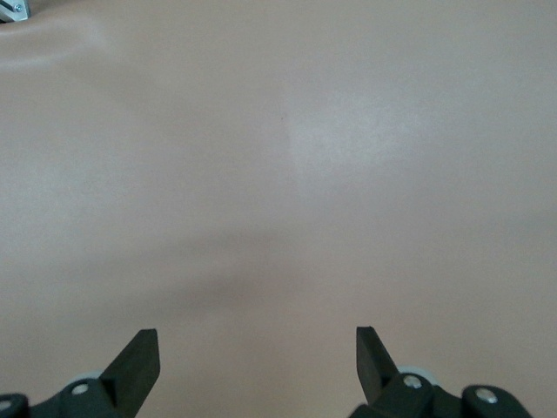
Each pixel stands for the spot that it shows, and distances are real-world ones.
As the crow flies, the spot at pixel (301, 240) to the spot at pixel (457, 377) is 38.6 cm.
Relative to the camera, the spot at pixel (457, 377) sits at a depth of 61.6 cm.
The 3D distance between the spot at pixel (134, 78) and the spot at pixel (415, 241) comes to 56.7 cm.
The camera depth at the spot at pixel (415, 241) is 59.5 cm.
